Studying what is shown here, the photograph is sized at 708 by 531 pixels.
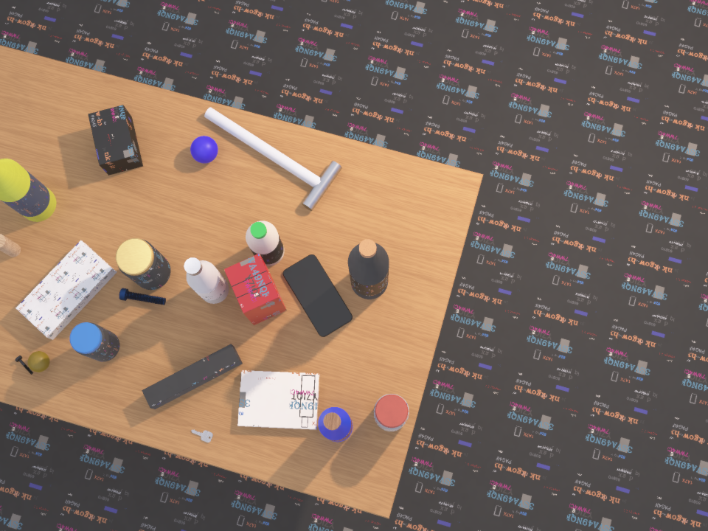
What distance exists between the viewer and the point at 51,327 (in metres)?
1.879

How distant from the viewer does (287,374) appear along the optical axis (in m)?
1.865

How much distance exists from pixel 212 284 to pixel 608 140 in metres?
1.332

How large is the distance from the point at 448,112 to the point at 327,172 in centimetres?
79.8

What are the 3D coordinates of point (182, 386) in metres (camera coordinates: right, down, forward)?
(-0.334, 0.236, 1.840)

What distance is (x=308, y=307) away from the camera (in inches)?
74.96

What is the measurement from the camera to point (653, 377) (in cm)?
247.0

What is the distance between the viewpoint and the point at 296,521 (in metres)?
2.418

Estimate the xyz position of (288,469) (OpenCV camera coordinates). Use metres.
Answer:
(-0.128, 0.399, 1.847)

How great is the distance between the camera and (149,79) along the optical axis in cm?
268.1

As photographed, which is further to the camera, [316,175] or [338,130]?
[338,130]

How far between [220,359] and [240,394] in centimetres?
8.1

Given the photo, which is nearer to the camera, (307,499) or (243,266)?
(243,266)

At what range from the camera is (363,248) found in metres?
1.626

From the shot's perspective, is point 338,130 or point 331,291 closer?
point 331,291

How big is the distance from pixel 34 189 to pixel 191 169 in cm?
31.8

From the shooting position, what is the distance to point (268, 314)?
73.66 inches
